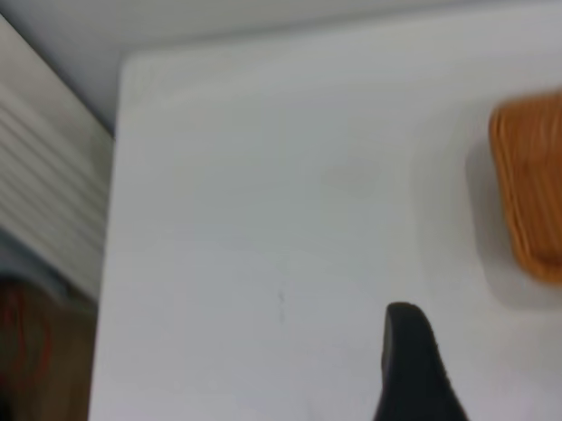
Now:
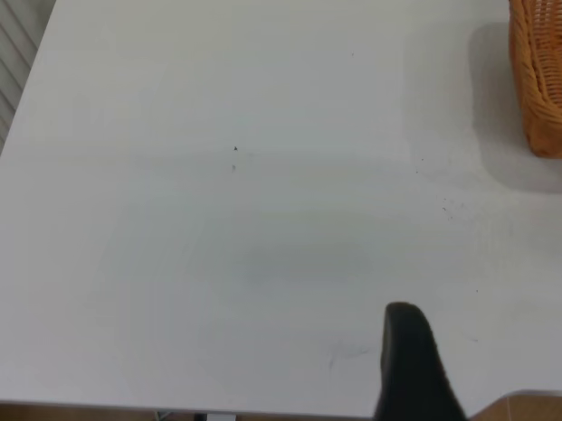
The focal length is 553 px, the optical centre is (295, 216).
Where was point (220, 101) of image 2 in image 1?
[260, 252]
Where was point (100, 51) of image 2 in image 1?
[156, 217]
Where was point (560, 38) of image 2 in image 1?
[544, 159]
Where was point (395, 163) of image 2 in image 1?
[413, 295]
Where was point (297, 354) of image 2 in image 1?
out of view
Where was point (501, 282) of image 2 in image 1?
[512, 399]
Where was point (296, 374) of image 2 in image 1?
out of view
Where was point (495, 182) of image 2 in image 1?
[499, 305]
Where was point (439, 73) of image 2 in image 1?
[441, 202]
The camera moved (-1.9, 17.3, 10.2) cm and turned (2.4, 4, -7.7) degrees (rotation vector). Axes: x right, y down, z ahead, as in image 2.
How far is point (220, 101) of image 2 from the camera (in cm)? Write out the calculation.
In image 1: (260, 252)
Lens distortion: small
With the camera's turn undone = (260, 252) rotated by (-2.4, -4, 7.7) degrees = (215, 268)
Shift in y = 268 - 101 = 167 px
Pixels from centre = 268 - 216 = 52 px
Depth = (focal length * move down - pixels from centre * move ahead) / shift = (553 * 17.3 - 52 * 10.2) / 167 = (9566.9 - 530.4) / 167 = 9036.5 / 167 = 54.1 cm
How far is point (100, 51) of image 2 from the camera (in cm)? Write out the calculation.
In image 1: (156, 217)
Lens distortion: small
With the camera's turn undone = (156, 217) rotated by (-2.4, -4, 7.7) degrees = (114, 219)
Shift in y = 219 - 51 = 168 px
Pixels from centre = 219 - 216 = 3 px
Depth = (focal length * move down - pixels from centre * move ahead) / shift = (553 * 17.3 - 3 * 10.2) / 168 = (9566.9 - 30.6) / 168 = 9536.3 / 168 = 56.8 cm
